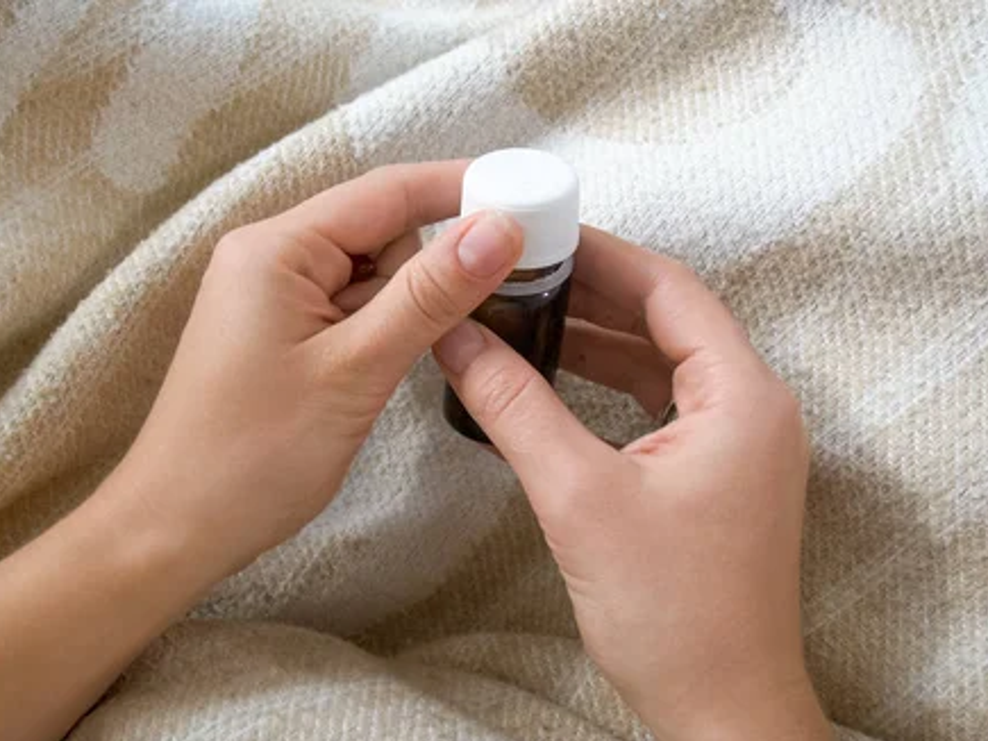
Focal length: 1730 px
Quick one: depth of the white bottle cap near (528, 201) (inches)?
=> Roughly 16.5 inches from the viewpoint.
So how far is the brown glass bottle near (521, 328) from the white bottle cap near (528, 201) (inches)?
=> It's about 2.1 inches.
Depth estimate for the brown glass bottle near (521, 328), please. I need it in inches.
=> About 18.3 inches from the camera.
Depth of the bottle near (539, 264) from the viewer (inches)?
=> Around 17.1 inches.
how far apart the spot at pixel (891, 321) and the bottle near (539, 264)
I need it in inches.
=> My estimate is 4.5 inches.
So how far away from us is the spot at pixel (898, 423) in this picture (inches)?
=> Close to 18.7 inches.
